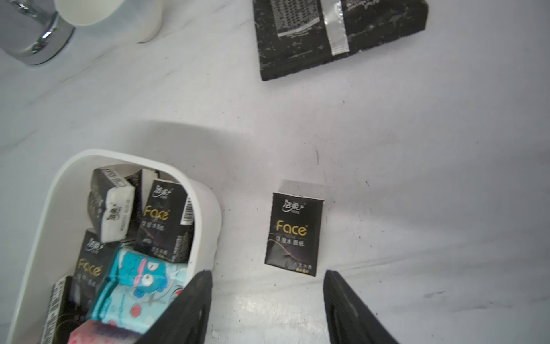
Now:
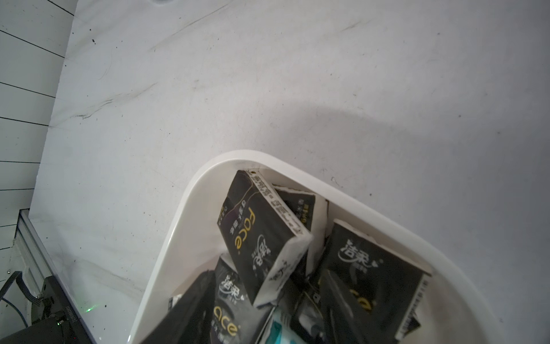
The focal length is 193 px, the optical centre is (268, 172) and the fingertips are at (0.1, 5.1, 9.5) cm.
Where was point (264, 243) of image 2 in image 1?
[102, 199]
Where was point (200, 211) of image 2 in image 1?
[68, 204]
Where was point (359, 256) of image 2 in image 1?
[163, 191]
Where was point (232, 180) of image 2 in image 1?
[91, 177]
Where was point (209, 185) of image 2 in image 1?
[71, 182]
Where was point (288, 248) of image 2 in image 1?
[112, 195]
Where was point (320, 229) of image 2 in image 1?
[149, 188]
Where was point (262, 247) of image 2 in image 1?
[98, 200]
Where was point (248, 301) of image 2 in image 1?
[105, 246]
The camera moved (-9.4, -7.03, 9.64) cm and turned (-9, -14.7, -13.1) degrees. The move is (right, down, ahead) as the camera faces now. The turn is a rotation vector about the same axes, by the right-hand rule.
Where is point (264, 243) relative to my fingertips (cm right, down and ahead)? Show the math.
Same point in image 1: (102, 199)
Lens distortion: small
Without the rotation = (102, 199) rotated by (9, 14.7, 13.1) degrees = (175, 139)
Disparity in y = 139 - 243 = -104 px
Pixels from centre = 139 - 172 = -33 px
Depth = (focal length * move down - pixels from centre * move ahead) / disparity = (193 * (-7.03) - (-33) * 9.64) / (-104) = (-1356.79 - (-318.12)) / (-104) = -1038.67 / (-104) = 10.0 cm
Right of the camera ≈ -0.2 cm
Down from the camera ≈ 3.5 cm
From the fingertips = (right, down, depth) - fingertips = (-0.2, 3.5, 10.0) - (0.1, 5.1, 9.5) = (-0.3, -1.6, 0.5) cm
Is that point where the fingertips would close? maybe
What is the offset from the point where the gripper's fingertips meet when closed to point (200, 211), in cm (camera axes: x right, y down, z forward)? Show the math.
Same point in image 1: (68, 204)
Lens distortion: small
Without the rotation = (68, 204) rotated by (9, 14.7, 13.1) degrees = (151, 138)
Disparity in y = 138 - 211 = -73 px
Pixels from centre = 138 - 172 = -34 px
Depth = (focal length * move down - pixels from centre * move ahead) / disparity = (193 * (-7.03) - (-34) * 9.64) / (-73) = (-1356.79 - (-327.76)) / (-73) = -1029.03 / (-73) = 14.1 cm
Right of the camera ≈ -5.0 cm
Down from the camera ≈ 2.7 cm
From the fingertips = (right, down, depth) - fingertips = (-5.0, 2.7, 14.1) - (0.1, 5.1, 9.5) = (-5.1, -2.4, 4.6) cm
Is that point where the fingertips would close? no
